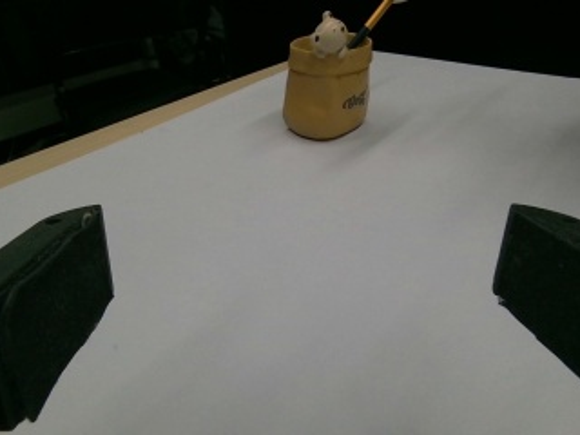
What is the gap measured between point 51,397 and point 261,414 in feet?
0.31

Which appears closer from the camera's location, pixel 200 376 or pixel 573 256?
pixel 573 256

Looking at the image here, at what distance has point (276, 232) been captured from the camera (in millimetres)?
263

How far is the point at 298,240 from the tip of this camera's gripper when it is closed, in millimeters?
141

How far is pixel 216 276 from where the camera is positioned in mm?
231

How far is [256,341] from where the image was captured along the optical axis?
0.19m

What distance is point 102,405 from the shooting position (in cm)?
16.8

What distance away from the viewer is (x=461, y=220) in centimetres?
26.7

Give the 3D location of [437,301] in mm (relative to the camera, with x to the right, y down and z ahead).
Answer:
(78, 44, 210)

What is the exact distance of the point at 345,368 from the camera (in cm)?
18.0

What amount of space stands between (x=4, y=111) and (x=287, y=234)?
1.50 metres

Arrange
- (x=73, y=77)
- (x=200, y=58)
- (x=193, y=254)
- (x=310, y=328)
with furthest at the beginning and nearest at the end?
(x=200, y=58)
(x=73, y=77)
(x=193, y=254)
(x=310, y=328)

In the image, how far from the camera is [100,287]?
0.288 feet

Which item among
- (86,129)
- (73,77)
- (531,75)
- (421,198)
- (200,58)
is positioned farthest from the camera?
(200,58)

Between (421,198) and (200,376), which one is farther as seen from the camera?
(421,198)

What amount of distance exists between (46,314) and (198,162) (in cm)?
29.0

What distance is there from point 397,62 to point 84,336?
58.1 centimetres

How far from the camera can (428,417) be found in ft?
0.53

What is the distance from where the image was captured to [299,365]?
18.2cm

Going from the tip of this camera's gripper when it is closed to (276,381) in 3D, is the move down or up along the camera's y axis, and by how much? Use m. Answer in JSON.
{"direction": "down", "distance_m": 0.066}

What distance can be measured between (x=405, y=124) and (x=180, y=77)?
106.9cm

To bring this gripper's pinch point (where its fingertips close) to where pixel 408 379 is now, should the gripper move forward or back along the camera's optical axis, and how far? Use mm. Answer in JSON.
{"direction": "forward", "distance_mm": 61}

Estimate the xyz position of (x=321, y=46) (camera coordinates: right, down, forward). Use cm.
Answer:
(2.5, -13.7, 31.5)

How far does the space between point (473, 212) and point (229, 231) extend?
16.7 cm

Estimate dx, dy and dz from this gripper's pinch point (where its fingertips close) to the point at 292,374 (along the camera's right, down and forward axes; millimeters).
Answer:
(-4, 64, 65)

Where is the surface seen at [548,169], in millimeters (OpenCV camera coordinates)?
(203, -38, 315)

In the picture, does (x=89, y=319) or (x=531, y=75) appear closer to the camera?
(x=89, y=319)
